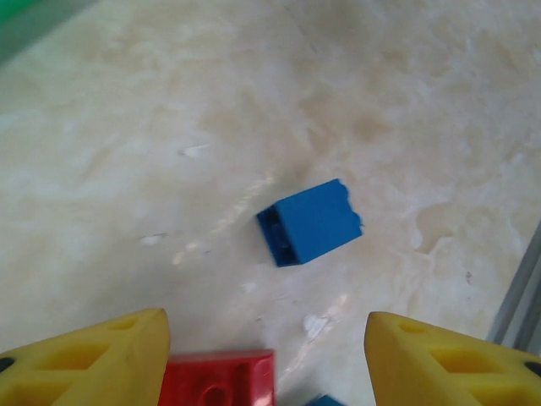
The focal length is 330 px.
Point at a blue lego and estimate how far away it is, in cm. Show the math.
Position in the image: (313, 222)
Edge pixels: (267, 242), (351, 207)
Span in pixels = sqrt((351 - 267)**2 + (242 - 207)**2) = 91 px
Real span ~ 4.8 cm
Depth = focal length * real span / span in pixels = 330 * 4.8 / 91 = 17.4 cm
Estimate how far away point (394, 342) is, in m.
0.07
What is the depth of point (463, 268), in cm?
22.3
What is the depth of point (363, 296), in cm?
19.4
